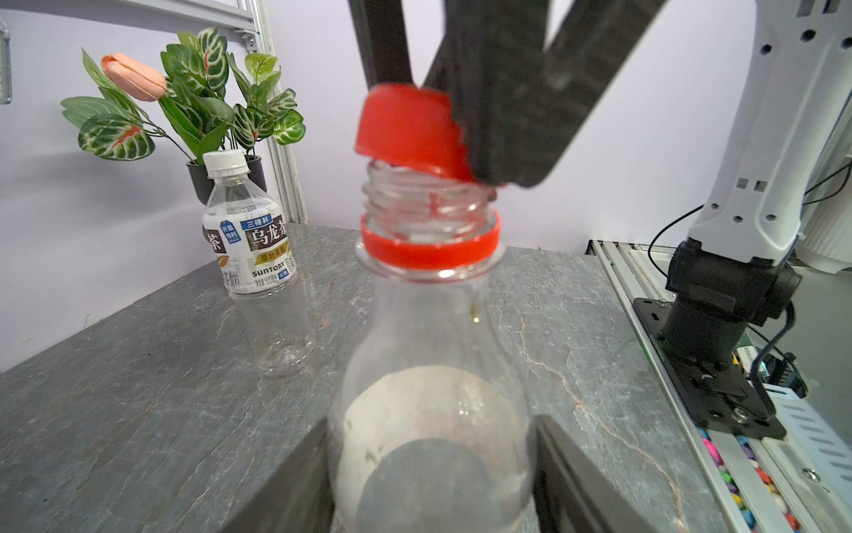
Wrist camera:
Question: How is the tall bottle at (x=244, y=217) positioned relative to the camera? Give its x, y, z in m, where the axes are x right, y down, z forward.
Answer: (-0.156, -0.036, 0.251)

